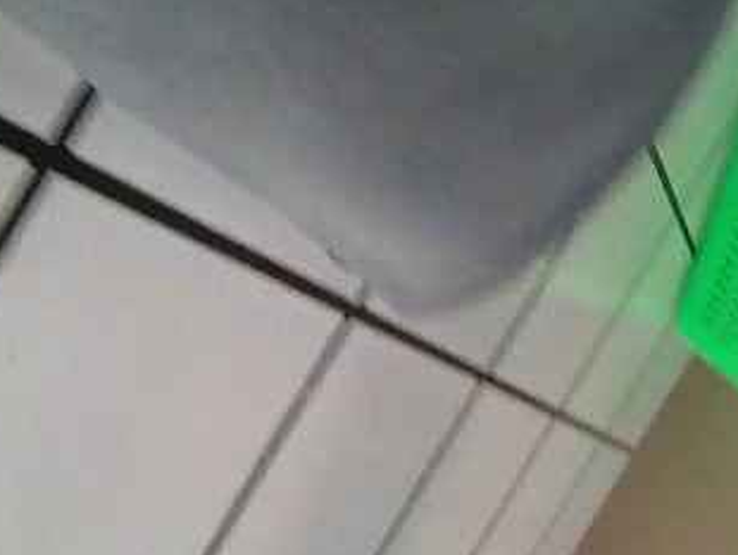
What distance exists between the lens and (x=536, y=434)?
388mm

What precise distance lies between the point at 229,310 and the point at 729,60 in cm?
25.0

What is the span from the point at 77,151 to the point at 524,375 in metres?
0.231

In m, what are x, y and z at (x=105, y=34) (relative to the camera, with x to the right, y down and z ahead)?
(-0.030, -0.027, 0.109)

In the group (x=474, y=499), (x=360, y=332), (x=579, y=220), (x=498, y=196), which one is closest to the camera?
(x=498, y=196)

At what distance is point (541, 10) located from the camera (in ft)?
0.457

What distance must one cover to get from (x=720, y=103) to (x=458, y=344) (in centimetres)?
17.1

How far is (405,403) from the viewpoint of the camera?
0.272 metres

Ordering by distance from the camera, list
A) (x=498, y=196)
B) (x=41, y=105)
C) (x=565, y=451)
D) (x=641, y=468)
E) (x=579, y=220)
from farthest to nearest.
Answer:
(x=641, y=468) → (x=565, y=451) → (x=579, y=220) → (x=498, y=196) → (x=41, y=105)

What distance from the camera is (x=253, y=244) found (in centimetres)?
18.2

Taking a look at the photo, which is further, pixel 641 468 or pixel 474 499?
pixel 641 468

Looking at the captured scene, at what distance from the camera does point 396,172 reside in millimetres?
146

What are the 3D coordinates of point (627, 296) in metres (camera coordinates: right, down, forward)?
(0.110, 0.008, 0.398)

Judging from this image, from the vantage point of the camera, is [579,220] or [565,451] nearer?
[579,220]

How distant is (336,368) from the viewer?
23.0 centimetres

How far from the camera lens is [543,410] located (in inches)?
14.86

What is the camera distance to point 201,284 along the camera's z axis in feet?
0.574

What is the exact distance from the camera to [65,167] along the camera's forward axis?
0.457 ft

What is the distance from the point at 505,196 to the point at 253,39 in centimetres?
6.8

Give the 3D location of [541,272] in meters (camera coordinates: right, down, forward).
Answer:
(0.057, -0.001, 0.306)

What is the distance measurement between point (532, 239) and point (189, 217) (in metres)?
0.067

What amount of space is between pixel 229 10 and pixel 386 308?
0.134 metres

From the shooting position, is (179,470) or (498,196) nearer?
(498,196)
